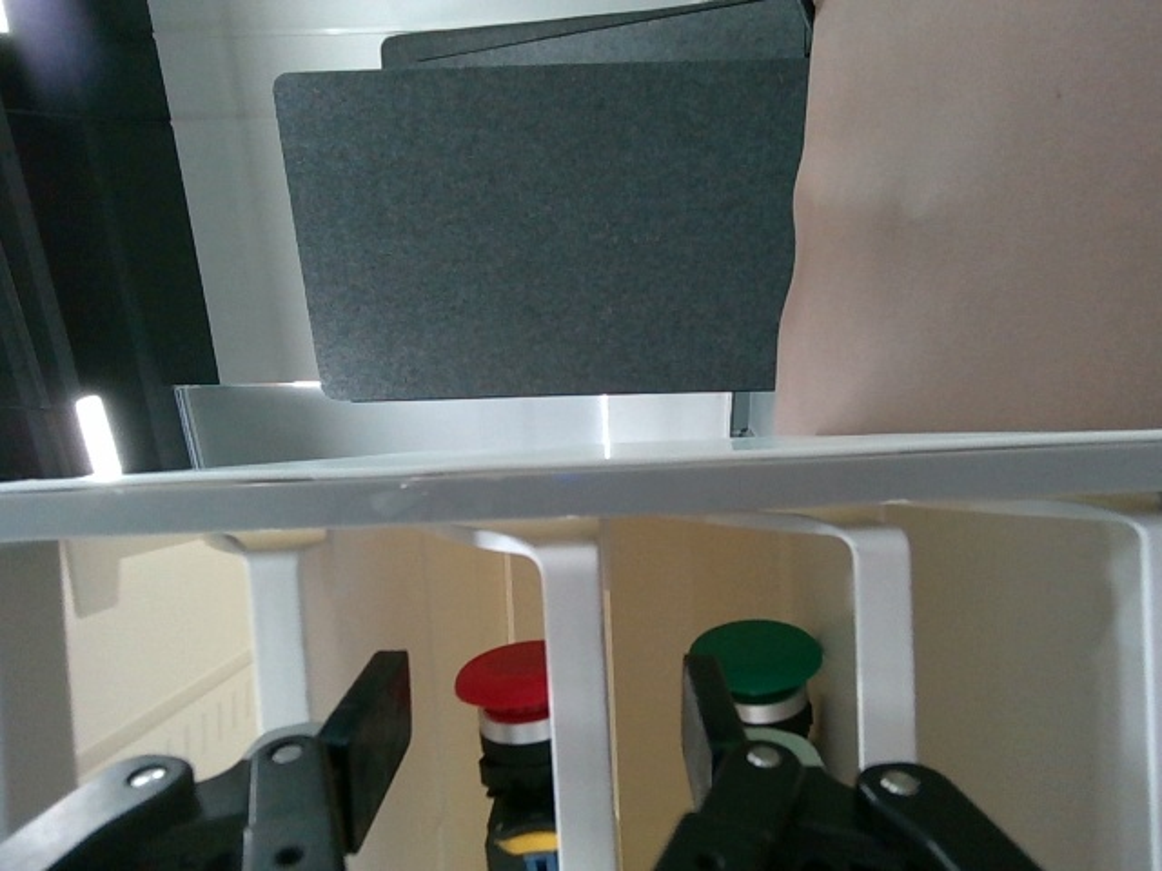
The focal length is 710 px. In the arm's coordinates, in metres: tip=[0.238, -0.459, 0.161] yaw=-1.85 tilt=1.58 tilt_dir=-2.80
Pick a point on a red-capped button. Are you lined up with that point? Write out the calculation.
Red-capped button: pixel (502, 681)
Spot straight below the gripper: (542, 709)
Gap right in the picture ≈ 0.019 m (measured parallel to the ground, though from here the point appears left of the landing spot)
Gap up in the picture ≈ -0.019 m (measured parallel to the ground, though from here the point appears above the landing spot)
Picture right, in the arm's axes = (cos(yaw), sin(yaw)) = (cos(-1.85), sin(-1.85)) = (-0.276, -0.961)
Picture up, in the arm's axes = (-sin(yaw), cos(yaw)) = (0.961, -0.276)
Move = gap right * picture right + gap up * picture up = 0.019 * (-0.276, -0.961) + (-0.019) * (0.961, -0.276) = (-0.024, -0.013) m
New position = tip + move = (0.238, -0.459) + (-0.024, -0.013) = (0.214, -0.472) m
Distance to move = sqrt((-0.024)^2 + (-0.013)^2) = 0.027 m
Lined up (within 0.02 m)? 0.027 >= 0.02, so no
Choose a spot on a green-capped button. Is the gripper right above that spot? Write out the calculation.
Green-capped button: pixel (768, 657)
Spot straight below the gripper: (542, 709)
Gap right in the picture ≈ 0.028 m
Gap up in the picture ≈ -0.030 m (measured parallel to the ground, though from here the point appears above the landing spot)
Picture right, in the arm's axes = (cos(yaw), sin(yaw)) = (cos(-1.85), sin(-1.85)) = (-0.276, -0.961)
Picture up, in the arm's axes = (-sin(yaw), cos(yaw)) = (0.961, -0.276)
Move = gap right * picture right + gap up * picture up = 0.028 * (-0.276, -0.961) + (-0.030) * (0.961, -0.276) = (-0.037, -0.019) m
New position = tip + move = (0.238, -0.459) + (-0.037, -0.019) = (0.201, -0.478) m
Distance to move = sqrt((-0.037)^2 + (-0.019)^2) = 0.042 m
Lined up (within 0.02 m)? 0.042 >= 0.02, so no
